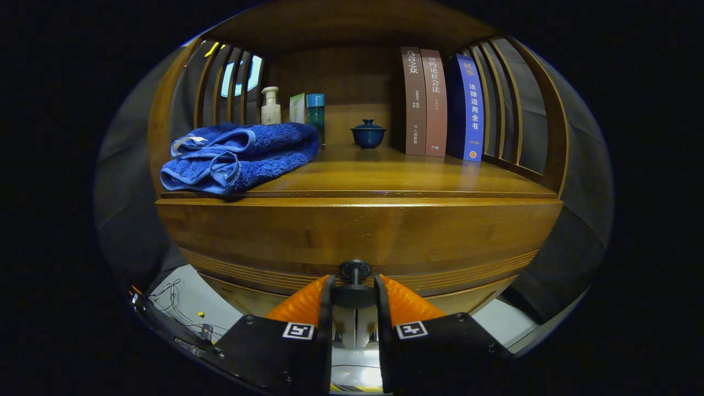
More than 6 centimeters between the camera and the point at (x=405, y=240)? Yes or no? Yes.
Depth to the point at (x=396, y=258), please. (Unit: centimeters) Its depth is about 13 centimeters.
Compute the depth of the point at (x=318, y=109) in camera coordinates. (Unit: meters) 0.29 meters.
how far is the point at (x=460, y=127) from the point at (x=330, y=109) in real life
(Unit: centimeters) They're about 31 centimeters apart.
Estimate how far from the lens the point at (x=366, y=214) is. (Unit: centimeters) That's 12 centimeters.
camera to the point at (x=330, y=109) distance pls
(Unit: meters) 0.39 meters.
